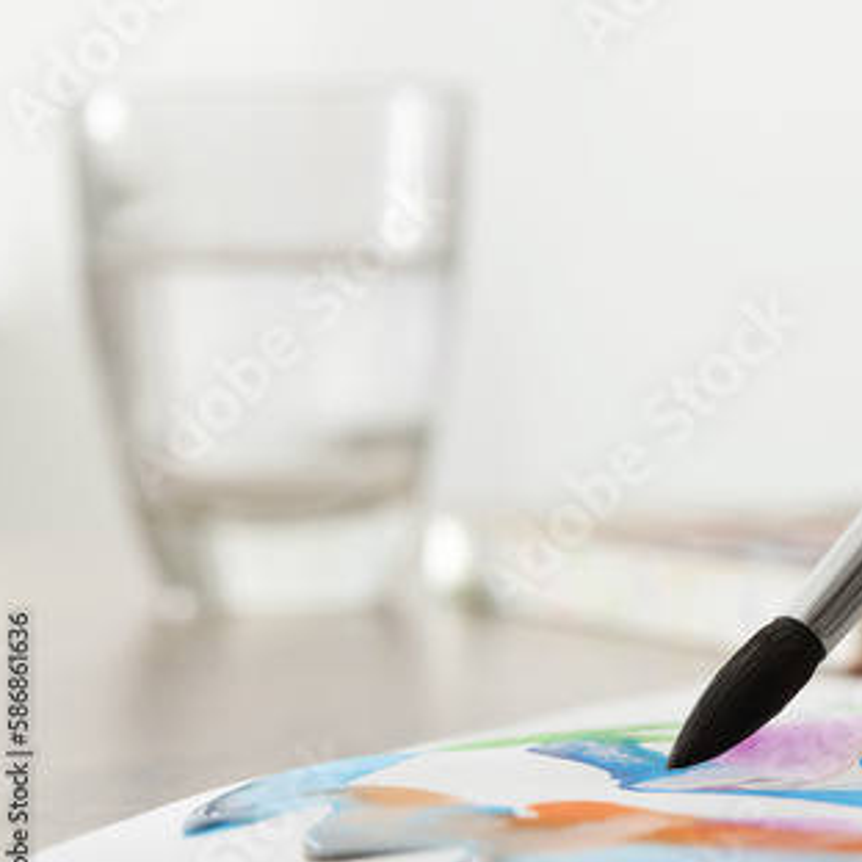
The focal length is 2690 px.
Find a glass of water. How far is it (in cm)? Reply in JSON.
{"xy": [272, 327], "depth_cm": 46.5}
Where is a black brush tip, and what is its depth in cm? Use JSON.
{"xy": [750, 692], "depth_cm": 30.1}
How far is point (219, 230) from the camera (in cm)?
46.8
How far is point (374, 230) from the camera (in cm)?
47.5
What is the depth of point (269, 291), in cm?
46.6
